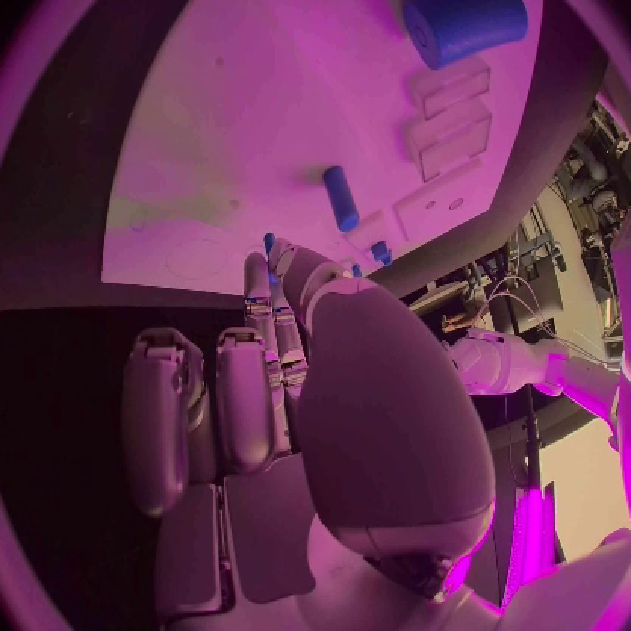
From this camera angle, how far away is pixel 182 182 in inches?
4.44

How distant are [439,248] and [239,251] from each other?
1.311 ft

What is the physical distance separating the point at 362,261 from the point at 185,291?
0.860 ft

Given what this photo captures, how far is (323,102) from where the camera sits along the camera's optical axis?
9.9 cm

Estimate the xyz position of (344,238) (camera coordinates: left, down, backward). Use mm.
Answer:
(-35, -77, -244)

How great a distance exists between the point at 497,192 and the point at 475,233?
0.15m

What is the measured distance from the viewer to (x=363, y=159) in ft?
0.48

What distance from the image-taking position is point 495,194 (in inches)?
9.02

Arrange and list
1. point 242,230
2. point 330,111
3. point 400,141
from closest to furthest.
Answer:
1. point 330,111
2. point 400,141
3. point 242,230

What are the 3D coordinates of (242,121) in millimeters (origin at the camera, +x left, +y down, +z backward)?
(43, -91, -96)

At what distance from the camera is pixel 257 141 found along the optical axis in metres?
0.11

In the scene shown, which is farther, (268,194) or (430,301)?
(430,301)

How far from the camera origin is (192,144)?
0.311 ft

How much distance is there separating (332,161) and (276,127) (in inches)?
2.02

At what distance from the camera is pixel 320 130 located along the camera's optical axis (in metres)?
0.12

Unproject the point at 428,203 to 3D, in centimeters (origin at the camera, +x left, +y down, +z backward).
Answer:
(-13.8, -11.3, -21.5)

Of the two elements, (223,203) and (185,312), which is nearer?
(223,203)

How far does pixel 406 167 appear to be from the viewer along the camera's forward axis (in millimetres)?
163

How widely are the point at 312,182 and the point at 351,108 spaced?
0.196ft

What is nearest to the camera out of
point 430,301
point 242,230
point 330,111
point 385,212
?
point 330,111

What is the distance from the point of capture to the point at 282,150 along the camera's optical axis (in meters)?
0.12

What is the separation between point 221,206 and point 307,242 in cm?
10.9

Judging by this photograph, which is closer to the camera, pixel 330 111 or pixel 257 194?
pixel 330 111
